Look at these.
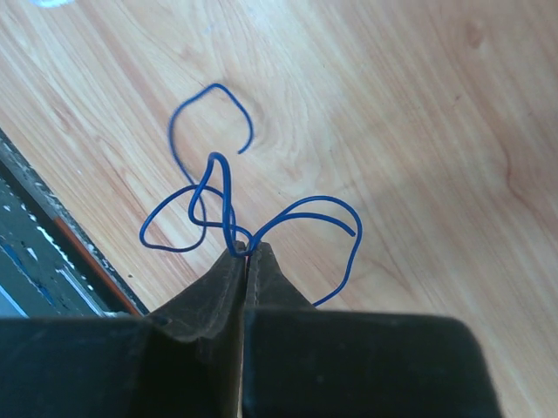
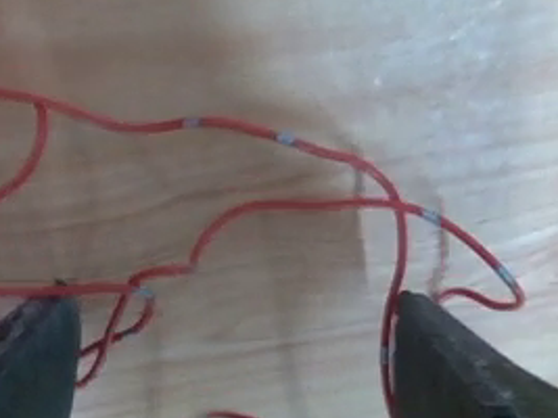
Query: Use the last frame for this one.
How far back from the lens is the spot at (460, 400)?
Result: roughly 10.4 centimeters
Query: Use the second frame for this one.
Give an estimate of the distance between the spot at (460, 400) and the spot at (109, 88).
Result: roughly 7.1 centimeters
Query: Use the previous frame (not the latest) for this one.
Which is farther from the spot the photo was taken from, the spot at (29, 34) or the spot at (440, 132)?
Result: the spot at (29, 34)
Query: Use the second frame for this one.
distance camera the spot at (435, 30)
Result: roughly 14.4 centimeters
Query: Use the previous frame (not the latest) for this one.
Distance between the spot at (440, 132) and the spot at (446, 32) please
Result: roughly 3.7 centimeters
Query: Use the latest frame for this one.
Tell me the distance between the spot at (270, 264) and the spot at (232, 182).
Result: roughly 1.7 centimeters
